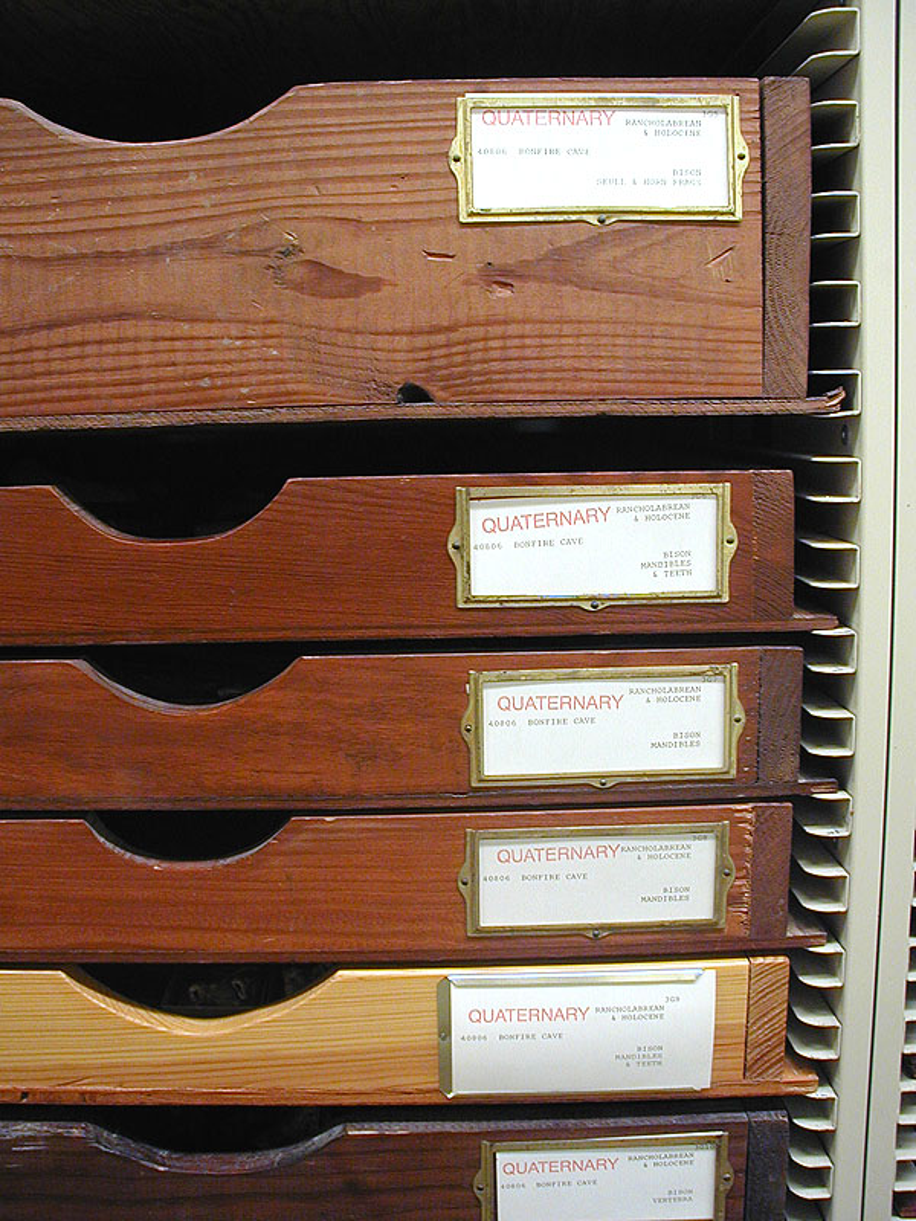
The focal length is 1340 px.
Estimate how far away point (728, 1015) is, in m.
0.556
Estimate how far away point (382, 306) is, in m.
0.507
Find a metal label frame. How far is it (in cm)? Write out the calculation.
Location: (605, 103)
Edges: (449, 154), (748, 151)
Apparent size = √((748 - 449)² + (154 - 151)²) = 299 px
True size ≈ 11.2 cm
Distance = focal length × true size / apparent size = 1340 × 11.2 / 299 = 50.2 cm
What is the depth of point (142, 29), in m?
0.532
